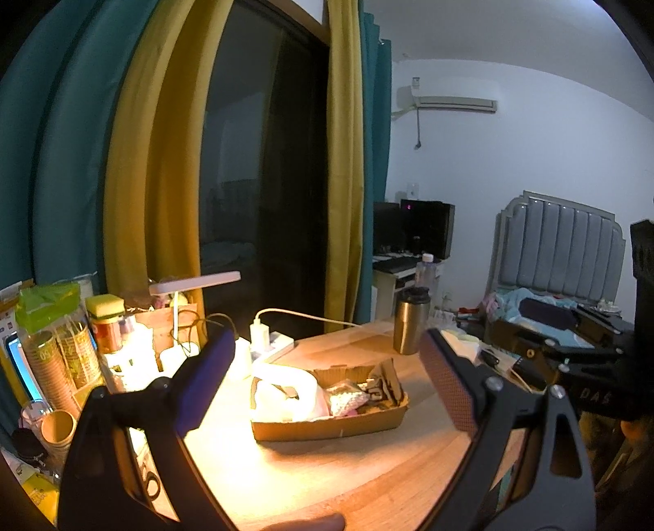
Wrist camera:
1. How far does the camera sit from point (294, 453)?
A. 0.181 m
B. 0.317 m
B
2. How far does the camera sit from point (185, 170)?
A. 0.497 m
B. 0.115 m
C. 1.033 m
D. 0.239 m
A
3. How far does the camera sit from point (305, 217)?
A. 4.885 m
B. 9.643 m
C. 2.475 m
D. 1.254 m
D
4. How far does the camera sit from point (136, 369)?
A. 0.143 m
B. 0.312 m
B
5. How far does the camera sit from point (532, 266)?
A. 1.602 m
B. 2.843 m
A
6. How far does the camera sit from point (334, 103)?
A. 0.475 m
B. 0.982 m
B
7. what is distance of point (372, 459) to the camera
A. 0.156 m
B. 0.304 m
B
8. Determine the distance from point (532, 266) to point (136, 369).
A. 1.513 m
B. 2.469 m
B
